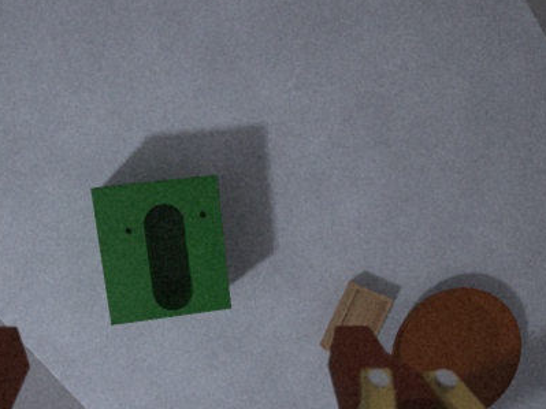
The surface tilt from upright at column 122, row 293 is 90 deg.
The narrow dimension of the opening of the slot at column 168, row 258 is 0.033 m.
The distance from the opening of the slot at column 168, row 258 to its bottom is 0.047 m.
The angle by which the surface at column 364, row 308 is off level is 0 deg.
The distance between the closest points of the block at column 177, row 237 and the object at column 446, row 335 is 0.179 m.
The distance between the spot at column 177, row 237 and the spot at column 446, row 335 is 0.300 m.
